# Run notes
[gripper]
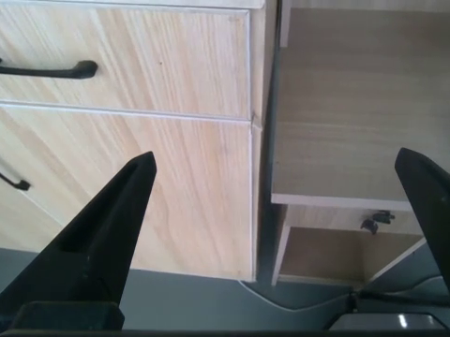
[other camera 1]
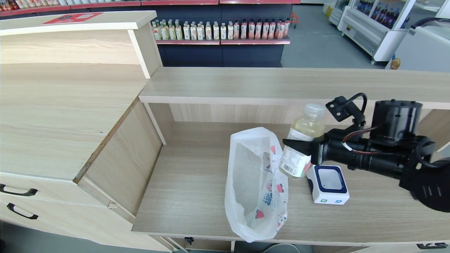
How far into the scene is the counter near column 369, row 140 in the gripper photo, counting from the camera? 47.7 cm
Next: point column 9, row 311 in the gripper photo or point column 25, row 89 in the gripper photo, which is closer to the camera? point column 9, row 311 in the gripper photo
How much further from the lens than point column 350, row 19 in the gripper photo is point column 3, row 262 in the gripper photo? 55.0 cm
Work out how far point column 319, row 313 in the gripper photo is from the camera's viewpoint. 99.8 cm
